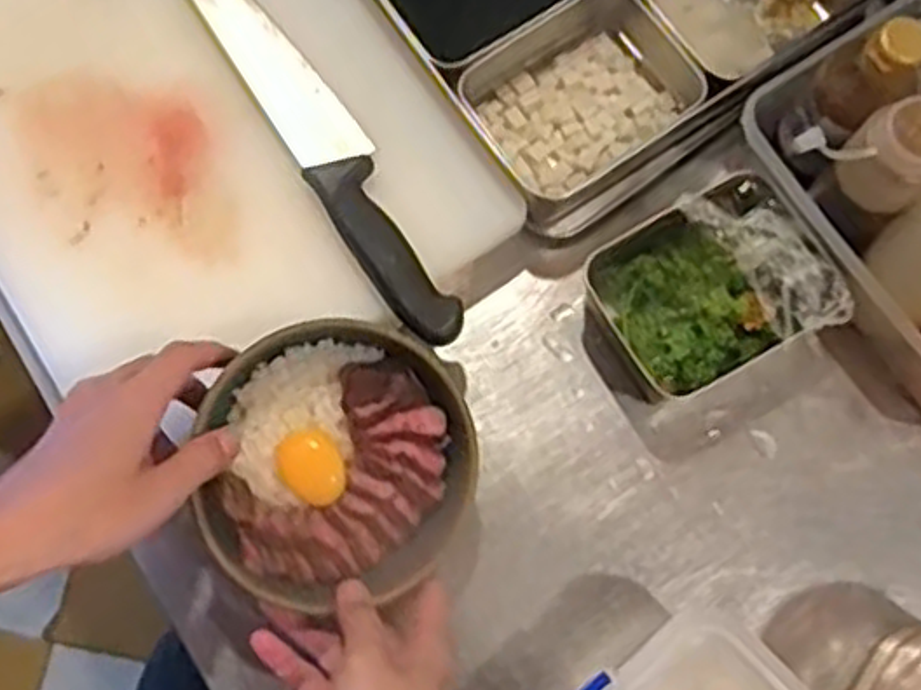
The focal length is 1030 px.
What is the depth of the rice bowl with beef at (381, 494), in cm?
57.8
